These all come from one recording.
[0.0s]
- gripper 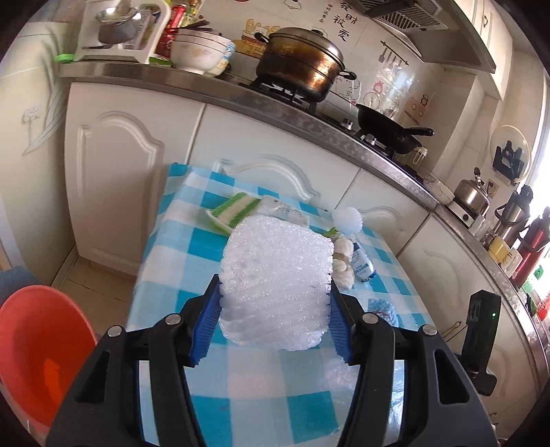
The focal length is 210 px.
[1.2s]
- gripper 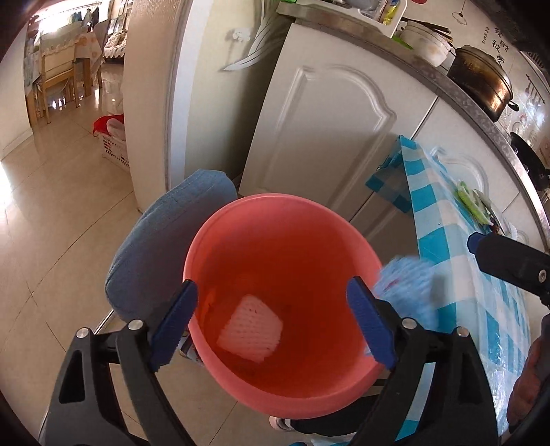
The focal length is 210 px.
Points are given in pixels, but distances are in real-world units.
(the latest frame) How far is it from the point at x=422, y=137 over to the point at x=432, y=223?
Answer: 320 millimeters
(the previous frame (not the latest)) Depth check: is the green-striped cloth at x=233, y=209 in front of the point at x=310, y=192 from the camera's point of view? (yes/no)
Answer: yes
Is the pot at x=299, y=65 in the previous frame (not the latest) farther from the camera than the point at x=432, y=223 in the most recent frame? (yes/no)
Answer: yes
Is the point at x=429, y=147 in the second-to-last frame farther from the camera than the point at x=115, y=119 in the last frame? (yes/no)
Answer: yes
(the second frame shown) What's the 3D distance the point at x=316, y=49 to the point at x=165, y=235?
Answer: 520 millimeters
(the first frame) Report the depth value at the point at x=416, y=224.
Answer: 671 millimeters
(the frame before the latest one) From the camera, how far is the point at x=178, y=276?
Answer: 218 millimeters
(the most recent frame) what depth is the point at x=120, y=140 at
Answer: 719 millimeters
